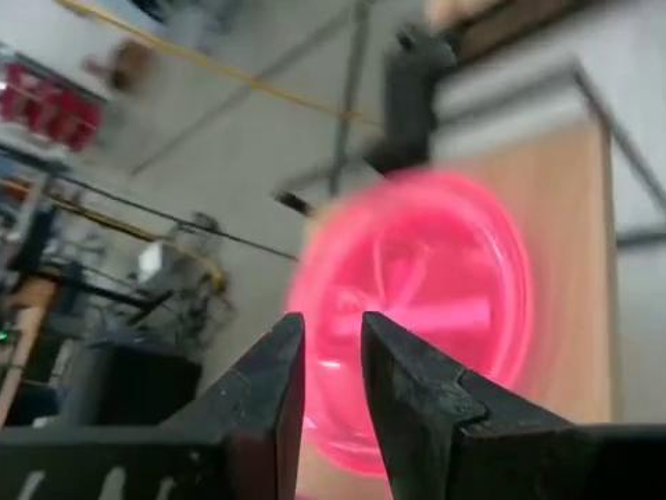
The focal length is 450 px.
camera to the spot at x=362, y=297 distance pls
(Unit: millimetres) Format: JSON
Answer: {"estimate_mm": 255}
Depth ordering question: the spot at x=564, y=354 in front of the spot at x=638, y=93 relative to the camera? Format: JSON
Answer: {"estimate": true}
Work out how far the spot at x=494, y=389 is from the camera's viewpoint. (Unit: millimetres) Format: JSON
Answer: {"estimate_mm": 66}
